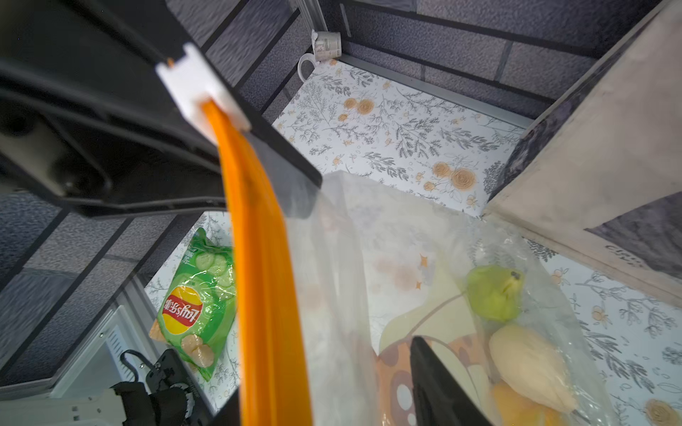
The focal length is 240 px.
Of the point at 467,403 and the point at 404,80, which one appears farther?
the point at 404,80

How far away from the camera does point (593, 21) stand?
31.2 cm

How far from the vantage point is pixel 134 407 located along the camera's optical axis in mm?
348

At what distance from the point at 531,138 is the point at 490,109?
0.349 feet

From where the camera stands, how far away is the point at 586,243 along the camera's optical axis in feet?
1.041

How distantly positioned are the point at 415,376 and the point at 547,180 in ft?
1.007

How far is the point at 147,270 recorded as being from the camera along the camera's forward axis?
57.3 centimetres

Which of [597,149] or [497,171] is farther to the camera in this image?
[497,171]

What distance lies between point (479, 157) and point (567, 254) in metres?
0.190

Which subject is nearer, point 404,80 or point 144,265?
point 404,80

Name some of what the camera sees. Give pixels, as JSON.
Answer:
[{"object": "orange zip strip", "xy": [258, 258]}]

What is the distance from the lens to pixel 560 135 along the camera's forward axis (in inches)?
9.54

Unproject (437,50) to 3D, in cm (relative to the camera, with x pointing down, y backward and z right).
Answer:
(-30.5, -47.4, 18.5)

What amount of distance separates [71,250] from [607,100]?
801 mm

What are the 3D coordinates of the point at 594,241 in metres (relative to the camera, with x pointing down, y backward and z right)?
(0.031, -0.302, 0.318)

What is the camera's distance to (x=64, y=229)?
17.05 inches

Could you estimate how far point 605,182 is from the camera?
0.790 ft

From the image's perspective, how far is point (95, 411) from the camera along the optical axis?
0.304m
